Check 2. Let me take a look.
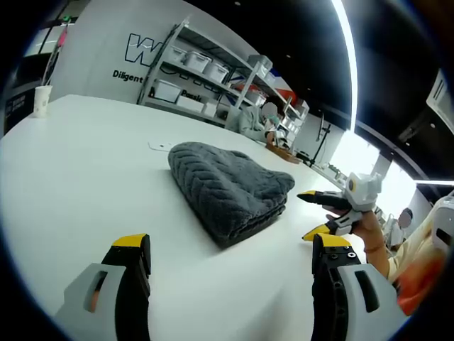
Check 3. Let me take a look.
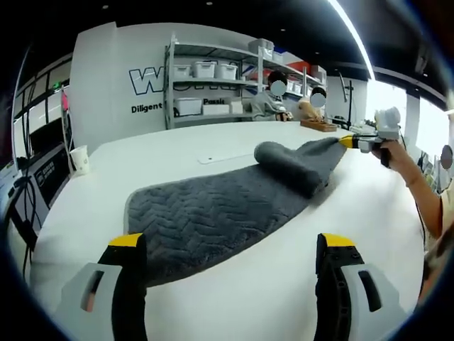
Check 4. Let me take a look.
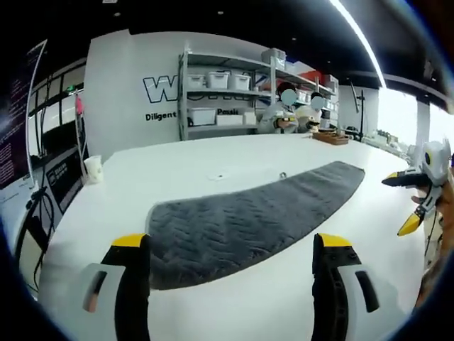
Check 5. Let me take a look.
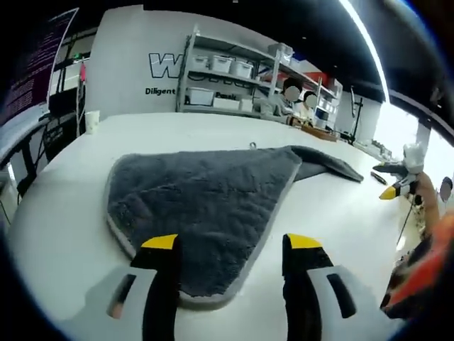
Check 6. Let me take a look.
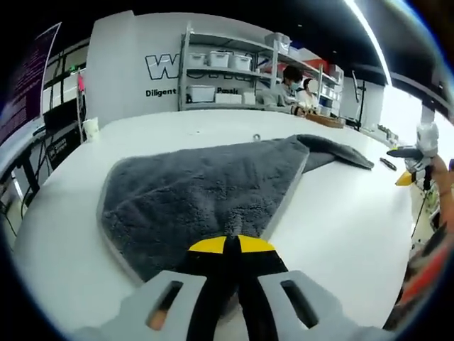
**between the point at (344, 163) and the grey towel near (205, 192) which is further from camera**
the point at (344, 163)

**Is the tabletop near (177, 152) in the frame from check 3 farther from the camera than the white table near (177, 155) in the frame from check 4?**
no

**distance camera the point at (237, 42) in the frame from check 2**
approximately 228.5 cm

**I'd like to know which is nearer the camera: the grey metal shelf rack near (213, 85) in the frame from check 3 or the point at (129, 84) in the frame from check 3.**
the point at (129, 84) in the frame from check 3

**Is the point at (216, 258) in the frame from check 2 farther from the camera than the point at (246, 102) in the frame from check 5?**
no

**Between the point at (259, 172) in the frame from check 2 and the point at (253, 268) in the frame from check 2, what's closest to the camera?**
the point at (253, 268) in the frame from check 2

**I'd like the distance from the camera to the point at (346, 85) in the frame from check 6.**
approximately 390.3 cm

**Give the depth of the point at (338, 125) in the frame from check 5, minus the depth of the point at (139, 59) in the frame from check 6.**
304.8 cm

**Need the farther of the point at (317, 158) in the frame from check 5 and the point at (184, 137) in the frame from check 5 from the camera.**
the point at (184, 137) in the frame from check 5

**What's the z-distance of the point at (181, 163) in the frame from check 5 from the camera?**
approximately 26.6 cm

